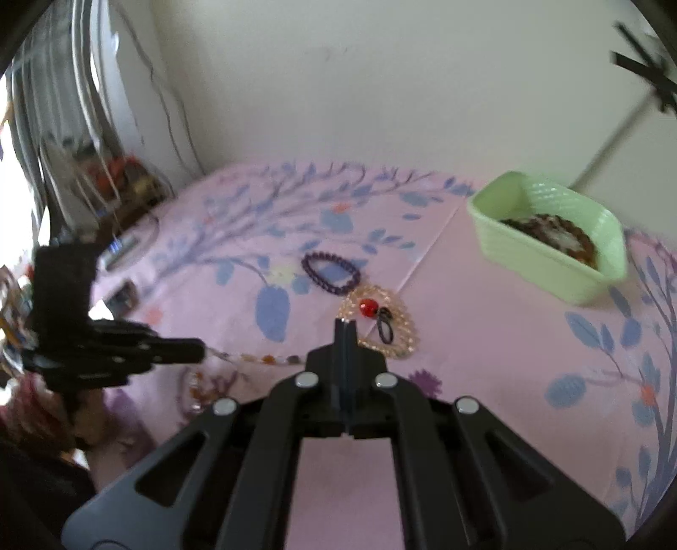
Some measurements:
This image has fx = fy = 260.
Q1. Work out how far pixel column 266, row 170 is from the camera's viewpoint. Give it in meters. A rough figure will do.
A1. 0.54 m

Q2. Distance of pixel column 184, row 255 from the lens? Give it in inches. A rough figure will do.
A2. 13 in

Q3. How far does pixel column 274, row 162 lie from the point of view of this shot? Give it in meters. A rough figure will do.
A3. 0.55 m

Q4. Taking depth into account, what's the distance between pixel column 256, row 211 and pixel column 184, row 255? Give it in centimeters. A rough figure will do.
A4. 13 cm

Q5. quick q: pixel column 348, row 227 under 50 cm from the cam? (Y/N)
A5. Y

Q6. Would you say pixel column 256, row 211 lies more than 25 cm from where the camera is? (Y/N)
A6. Y

